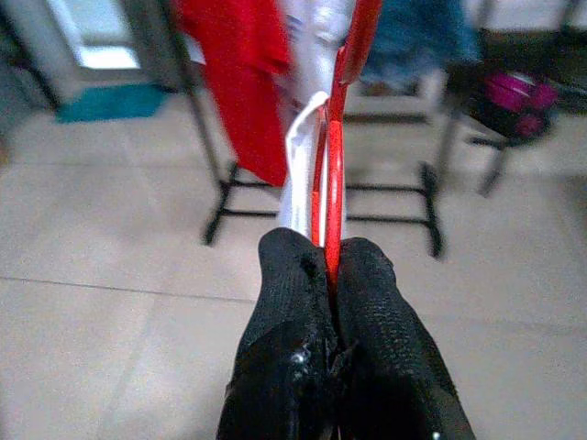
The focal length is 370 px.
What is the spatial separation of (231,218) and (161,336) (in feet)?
1.194

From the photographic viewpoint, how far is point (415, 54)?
0.684 metres

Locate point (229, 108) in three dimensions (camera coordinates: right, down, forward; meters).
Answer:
(-0.146, -0.249, 0.855)

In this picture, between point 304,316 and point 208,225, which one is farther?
point 208,225

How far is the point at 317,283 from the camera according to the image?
2.84 inches

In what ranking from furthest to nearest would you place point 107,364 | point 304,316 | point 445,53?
point 107,364 → point 445,53 → point 304,316

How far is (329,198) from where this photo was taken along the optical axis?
9.0 cm

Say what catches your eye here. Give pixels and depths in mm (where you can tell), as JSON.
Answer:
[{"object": "white shirt", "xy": [298, 175]}, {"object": "red hanger", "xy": [337, 137]}, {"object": "black rack", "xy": [225, 196], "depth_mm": 1090}]

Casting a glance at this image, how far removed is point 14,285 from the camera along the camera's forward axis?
39.02 inches

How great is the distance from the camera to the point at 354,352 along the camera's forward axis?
61 mm

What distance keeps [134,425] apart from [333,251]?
0.840 m

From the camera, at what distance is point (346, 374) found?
0.060 metres

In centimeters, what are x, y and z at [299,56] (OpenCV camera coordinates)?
(1.2, -29.9, 69.1)

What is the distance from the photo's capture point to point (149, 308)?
90.2 centimetres

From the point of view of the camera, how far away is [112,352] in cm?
84.1

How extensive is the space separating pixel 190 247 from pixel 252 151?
0.320 metres

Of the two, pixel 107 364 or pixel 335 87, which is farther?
pixel 107 364

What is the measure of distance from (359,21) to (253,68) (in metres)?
0.651
